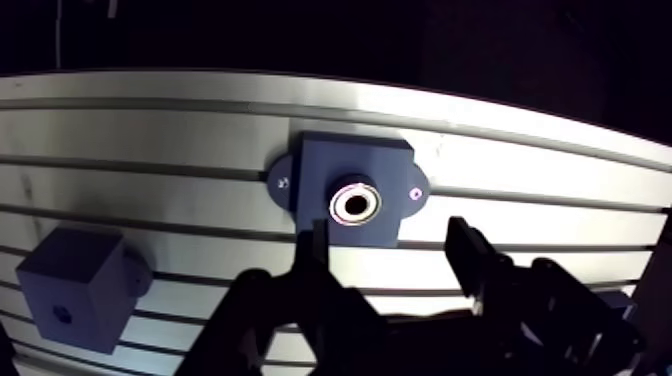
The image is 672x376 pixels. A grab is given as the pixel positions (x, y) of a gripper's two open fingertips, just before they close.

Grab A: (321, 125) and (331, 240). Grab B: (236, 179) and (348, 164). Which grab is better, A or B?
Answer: A

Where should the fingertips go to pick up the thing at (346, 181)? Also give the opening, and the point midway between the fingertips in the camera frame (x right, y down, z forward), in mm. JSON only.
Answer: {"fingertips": [[334, 241], [338, 125]], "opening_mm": 90, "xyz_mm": [11, -3, 275]}

